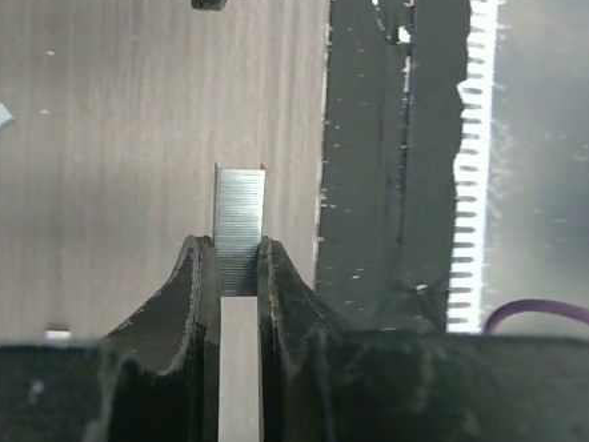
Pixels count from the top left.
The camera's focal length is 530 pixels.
Q: Depth reading at the spot at pixel (x=295, y=165) (m)? Format: JSON
A: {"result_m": 0.343}
Q: How far from the spot at pixel (x=29, y=337) is the spot at pixel (x=57, y=266) (m)? Format: JSON
A: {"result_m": 0.044}
Q: From the camera's viewpoint, is the spot at pixel (x=57, y=266) closer in than the staples at (x=239, y=212)? Format: JSON
A: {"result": false}
Q: Of the spot at pixel (x=409, y=224) and the spot at pixel (x=195, y=314), which is a longer way from the camera? Format: JSON
A: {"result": "spot at pixel (x=409, y=224)"}
Q: In this picture, how far from the camera is the spot at pixel (x=57, y=111) (m)? Format: JSON
A: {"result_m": 0.292}
Q: Which is the more distant of the spot at pixel (x=347, y=234) and the spot at pixel (x=29, y=337)? Format: JSON
A: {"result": "spot at pixel (x=347, y=234)"}
